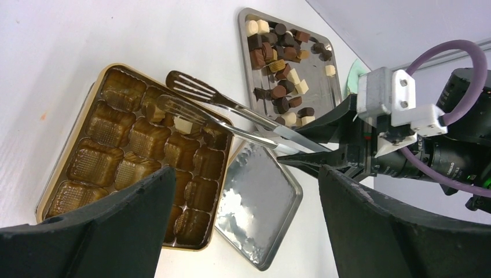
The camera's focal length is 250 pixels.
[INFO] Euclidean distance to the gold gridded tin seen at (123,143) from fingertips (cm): 21
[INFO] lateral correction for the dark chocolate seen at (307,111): right
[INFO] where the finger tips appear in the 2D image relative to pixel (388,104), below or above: below
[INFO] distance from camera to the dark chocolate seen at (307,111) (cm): 57
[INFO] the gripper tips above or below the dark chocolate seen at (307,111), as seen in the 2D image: below
